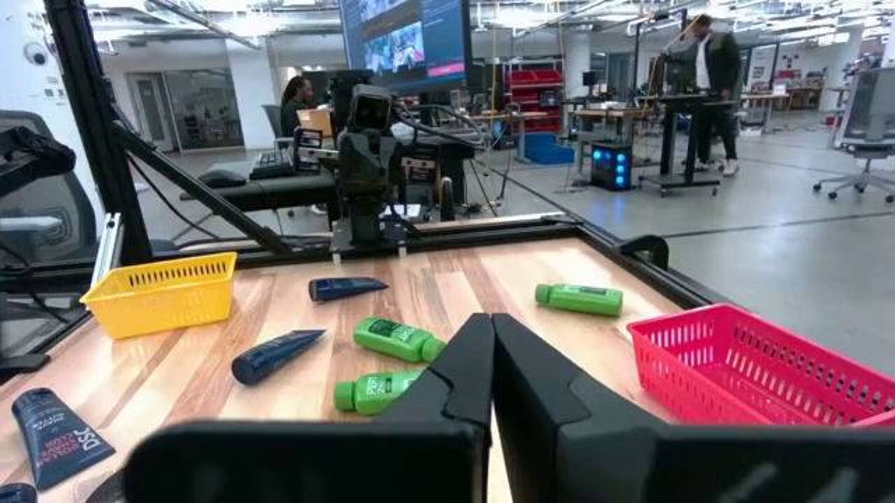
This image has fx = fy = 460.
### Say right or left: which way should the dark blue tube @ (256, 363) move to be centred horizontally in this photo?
right

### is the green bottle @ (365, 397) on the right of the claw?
no

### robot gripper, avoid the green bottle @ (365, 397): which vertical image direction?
up

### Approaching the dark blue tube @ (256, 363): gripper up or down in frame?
down

